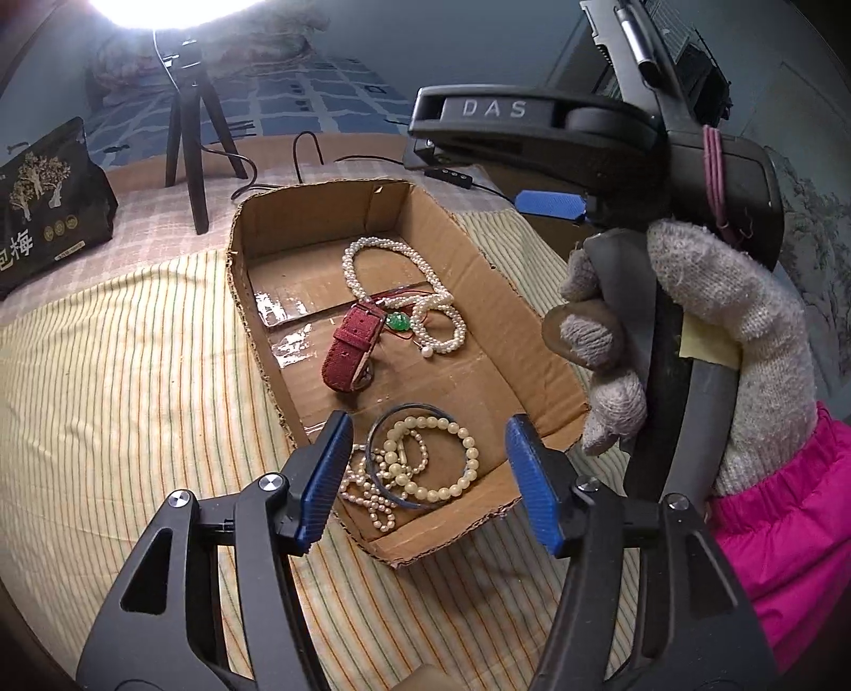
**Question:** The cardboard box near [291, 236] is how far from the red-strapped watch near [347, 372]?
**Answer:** 0.154 metres.

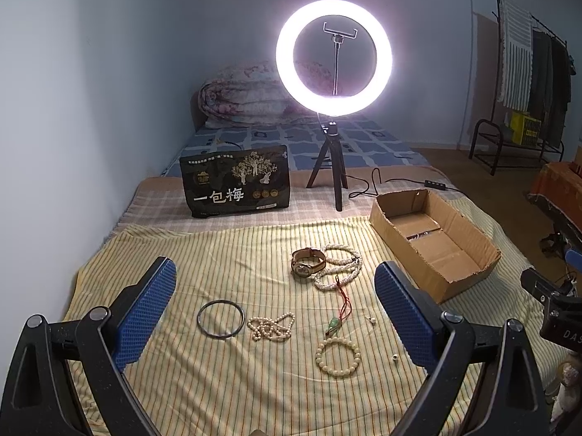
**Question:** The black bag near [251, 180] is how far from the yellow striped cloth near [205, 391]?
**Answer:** 0.428 metres.

